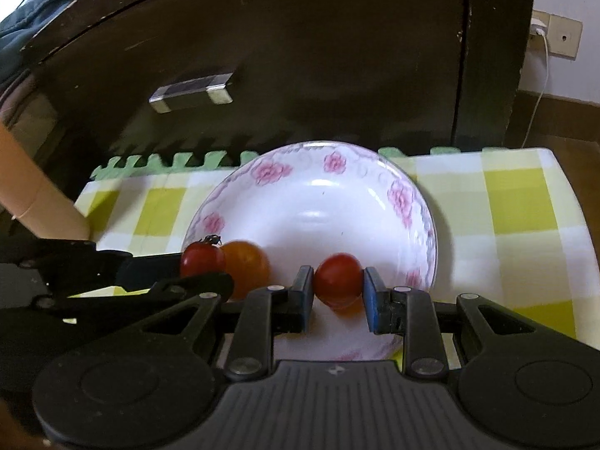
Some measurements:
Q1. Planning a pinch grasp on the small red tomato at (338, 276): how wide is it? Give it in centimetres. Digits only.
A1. 2.5

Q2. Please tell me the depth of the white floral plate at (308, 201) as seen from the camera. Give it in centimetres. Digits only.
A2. 25.1

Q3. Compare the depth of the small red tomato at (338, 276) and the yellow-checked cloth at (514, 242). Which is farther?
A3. yellow-checked cloth

